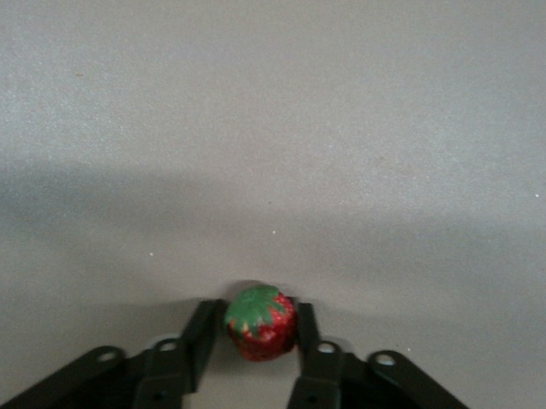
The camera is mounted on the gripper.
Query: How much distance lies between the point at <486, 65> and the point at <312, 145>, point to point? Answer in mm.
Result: 95 mm
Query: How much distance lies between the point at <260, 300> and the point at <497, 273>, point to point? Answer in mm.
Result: 126 mm
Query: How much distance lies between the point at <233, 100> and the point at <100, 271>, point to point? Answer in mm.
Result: 98 mm
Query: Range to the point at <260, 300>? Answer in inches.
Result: 5.5 in
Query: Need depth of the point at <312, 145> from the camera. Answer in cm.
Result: 15.5 cm
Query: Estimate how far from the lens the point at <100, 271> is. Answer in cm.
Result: 14.9 cm
